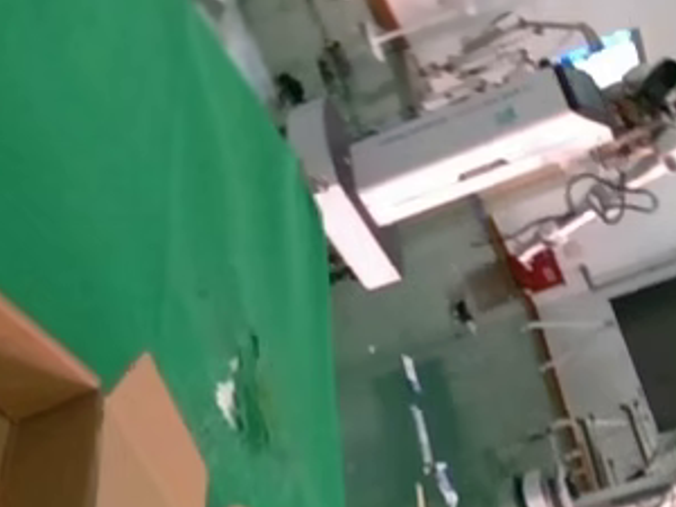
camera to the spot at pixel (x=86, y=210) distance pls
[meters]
0.570 metres
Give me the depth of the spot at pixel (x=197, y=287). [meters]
0.680 metres
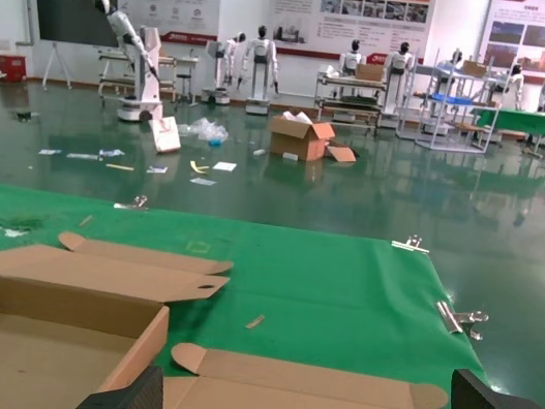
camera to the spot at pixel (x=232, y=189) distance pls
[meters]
3.354 metres
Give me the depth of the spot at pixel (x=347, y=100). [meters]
6.163 metres
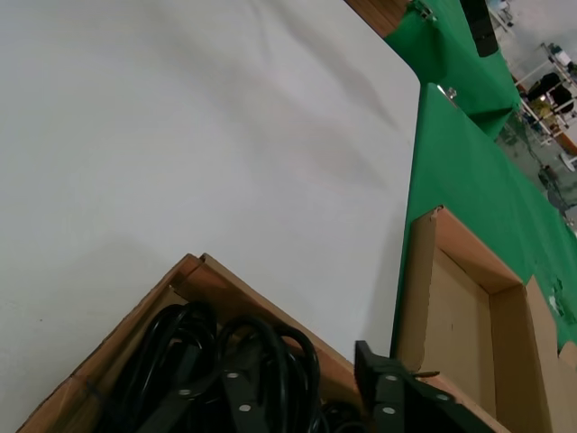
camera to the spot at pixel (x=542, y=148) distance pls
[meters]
4.862 metres
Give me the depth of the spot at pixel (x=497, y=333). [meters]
0.481 metres
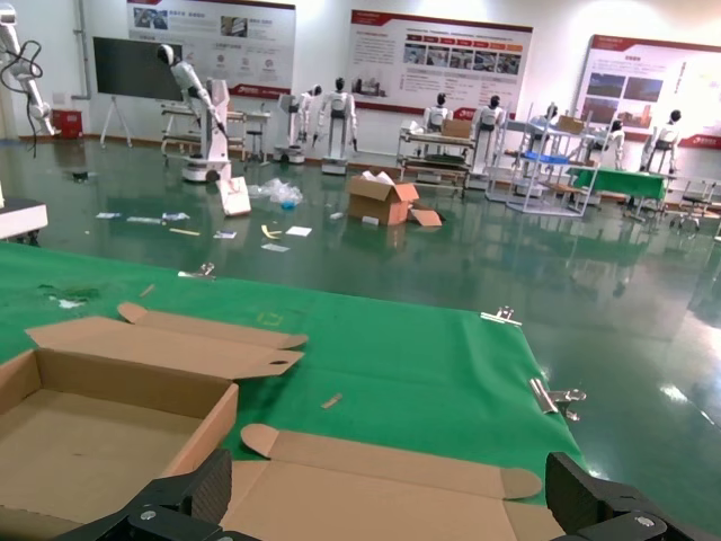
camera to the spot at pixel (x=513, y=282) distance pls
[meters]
3.286 metres
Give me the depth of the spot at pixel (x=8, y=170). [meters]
4.744 metres
